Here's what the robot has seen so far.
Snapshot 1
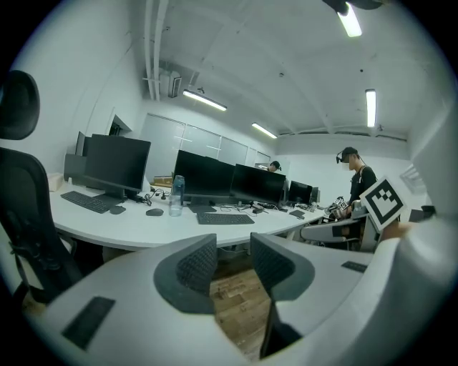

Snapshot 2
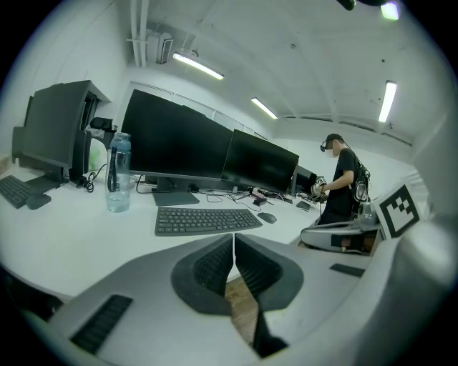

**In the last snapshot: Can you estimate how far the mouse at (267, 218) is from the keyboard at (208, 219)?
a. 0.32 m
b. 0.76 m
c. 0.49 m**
a

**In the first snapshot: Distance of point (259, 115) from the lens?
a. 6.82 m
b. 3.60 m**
b

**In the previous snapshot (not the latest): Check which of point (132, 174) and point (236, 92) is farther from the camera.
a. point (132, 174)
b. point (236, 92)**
b

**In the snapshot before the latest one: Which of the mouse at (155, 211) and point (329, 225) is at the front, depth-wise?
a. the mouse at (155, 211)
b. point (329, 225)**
b

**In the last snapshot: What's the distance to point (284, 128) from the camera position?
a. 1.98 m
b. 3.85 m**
b

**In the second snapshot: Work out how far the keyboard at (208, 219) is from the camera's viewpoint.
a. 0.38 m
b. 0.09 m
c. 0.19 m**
a

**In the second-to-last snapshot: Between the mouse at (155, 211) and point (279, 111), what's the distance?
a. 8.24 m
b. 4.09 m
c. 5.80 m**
b

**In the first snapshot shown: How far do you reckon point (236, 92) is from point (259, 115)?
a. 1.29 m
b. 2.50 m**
a

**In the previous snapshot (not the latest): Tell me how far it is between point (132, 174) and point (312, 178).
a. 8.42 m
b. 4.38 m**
b

